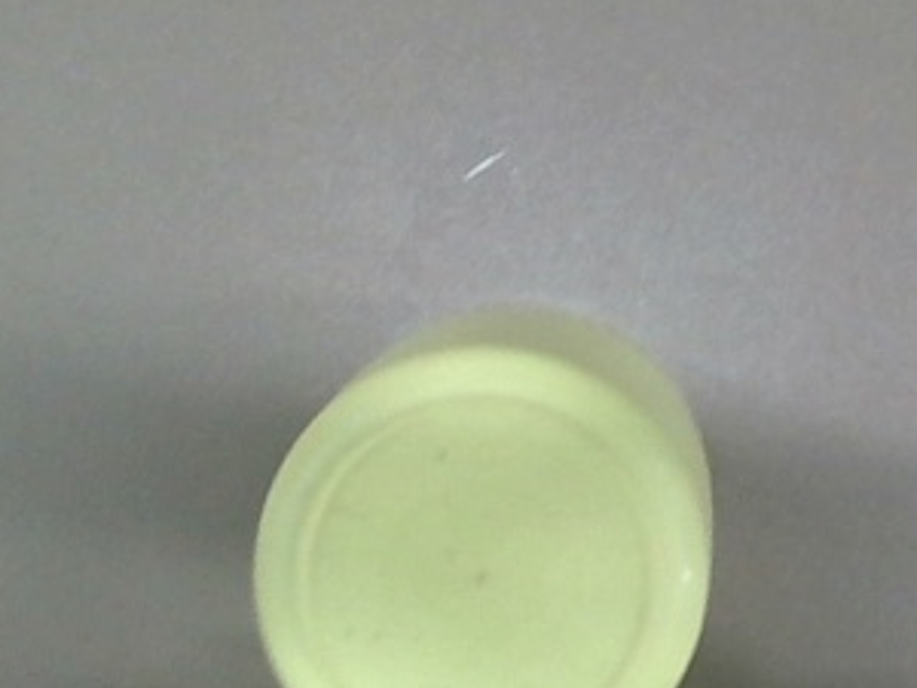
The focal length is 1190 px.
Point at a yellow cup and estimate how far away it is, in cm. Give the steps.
Position in the image: (481, 551)
Endpoints: (258, 554), (707, 554)
Apparent span = 707 − 258 = 449 px
True span ≈ 5.6 cm
Distance from the camera = focal length × true span ÷ apparent span = 1190 × 5.6 ÷ 449 = 14.8 cm
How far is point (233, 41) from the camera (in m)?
0.228
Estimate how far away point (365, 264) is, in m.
0.227
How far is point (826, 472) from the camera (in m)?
0.230
